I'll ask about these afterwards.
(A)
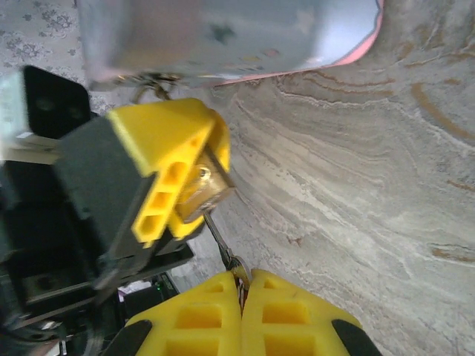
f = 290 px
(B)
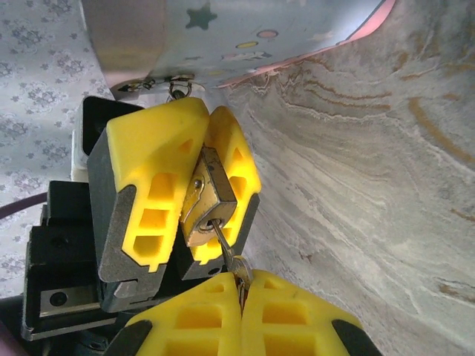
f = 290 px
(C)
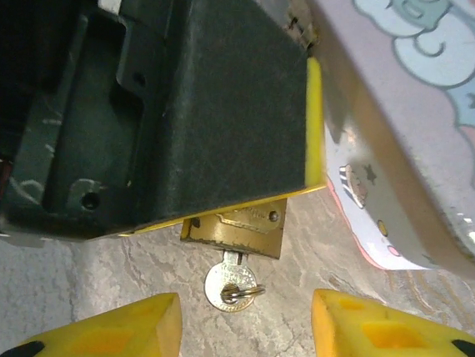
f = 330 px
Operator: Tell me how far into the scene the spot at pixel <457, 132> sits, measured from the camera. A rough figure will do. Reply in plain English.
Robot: Roughly 7 cm.
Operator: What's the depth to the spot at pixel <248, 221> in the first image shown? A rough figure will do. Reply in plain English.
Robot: Roughly 19 cm from the viewpoint.
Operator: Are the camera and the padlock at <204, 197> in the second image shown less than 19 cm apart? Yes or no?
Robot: Yes.
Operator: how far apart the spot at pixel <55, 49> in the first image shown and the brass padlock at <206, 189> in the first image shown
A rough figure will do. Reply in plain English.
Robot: 63 cm
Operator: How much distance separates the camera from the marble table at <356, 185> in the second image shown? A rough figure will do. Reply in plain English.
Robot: I'd estimate 10 cm.
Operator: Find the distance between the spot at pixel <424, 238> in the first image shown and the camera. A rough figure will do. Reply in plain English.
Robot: 9 cm, roughly.
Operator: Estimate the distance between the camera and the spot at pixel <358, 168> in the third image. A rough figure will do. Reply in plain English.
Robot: It's 10 cm away.
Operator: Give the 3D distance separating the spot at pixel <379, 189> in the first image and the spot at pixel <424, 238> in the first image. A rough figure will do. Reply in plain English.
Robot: Around 2 cm.
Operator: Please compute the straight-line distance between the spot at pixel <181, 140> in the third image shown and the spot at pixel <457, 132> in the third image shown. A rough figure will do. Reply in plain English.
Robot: Close to 6 cm.
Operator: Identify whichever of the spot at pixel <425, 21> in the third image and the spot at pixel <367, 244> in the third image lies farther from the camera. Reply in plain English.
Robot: The spot at pixel <367, 244> in the third image is the more distant one.
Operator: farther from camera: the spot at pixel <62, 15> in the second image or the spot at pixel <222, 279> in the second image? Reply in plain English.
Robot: That's the spot at pixel <62, 15> in the second image.
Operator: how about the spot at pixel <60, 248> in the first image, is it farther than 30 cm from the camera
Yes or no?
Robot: No.
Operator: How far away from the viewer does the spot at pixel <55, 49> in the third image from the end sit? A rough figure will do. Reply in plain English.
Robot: Roughly 56 cm.
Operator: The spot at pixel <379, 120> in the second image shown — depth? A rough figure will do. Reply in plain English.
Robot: Estimated at 9 cm.
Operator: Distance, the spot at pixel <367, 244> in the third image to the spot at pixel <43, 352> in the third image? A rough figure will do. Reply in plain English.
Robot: Around 11 cm.
